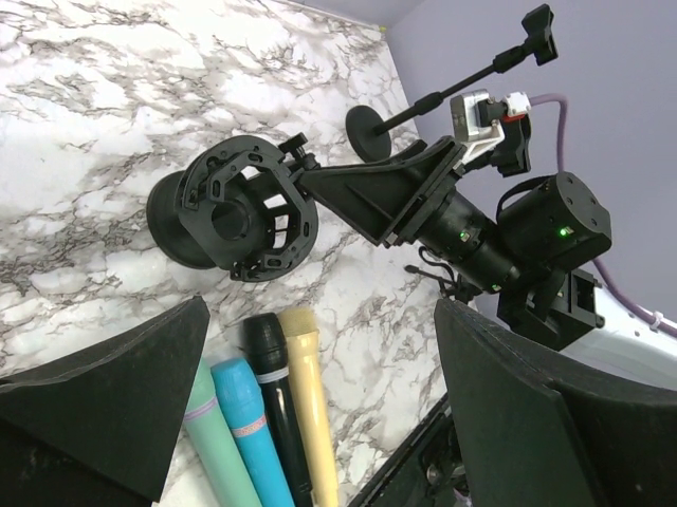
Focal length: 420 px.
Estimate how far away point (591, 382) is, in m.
0.072
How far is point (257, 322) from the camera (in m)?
0.441
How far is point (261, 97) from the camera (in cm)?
57.0
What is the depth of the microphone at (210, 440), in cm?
36.3
